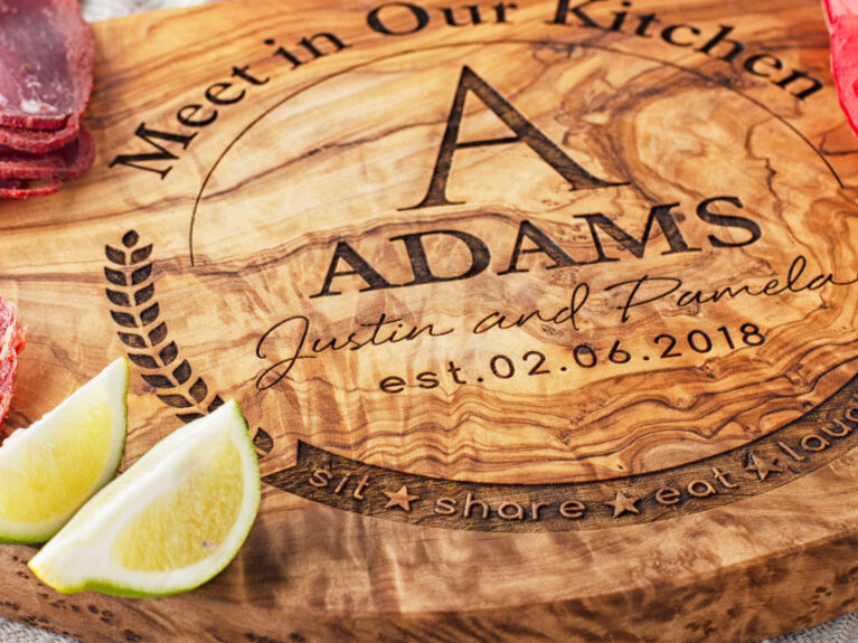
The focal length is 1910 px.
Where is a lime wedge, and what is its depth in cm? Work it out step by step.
Pixel: (162, 516)
Edge pixels: (55, 589), (254, 452)
Apparent size = sqrt((254 - 55)**2 + (589 - 452)**2) = 242 px
True size ~ 4.9 cm
Depth = focal length * true size / apparent size = 1910 * 4.9 / 242 = 38.7 cm
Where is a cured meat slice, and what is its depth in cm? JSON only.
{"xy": [11, 28], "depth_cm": 49.4}
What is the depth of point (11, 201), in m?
0.470
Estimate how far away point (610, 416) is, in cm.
42.1
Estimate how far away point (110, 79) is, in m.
0.506
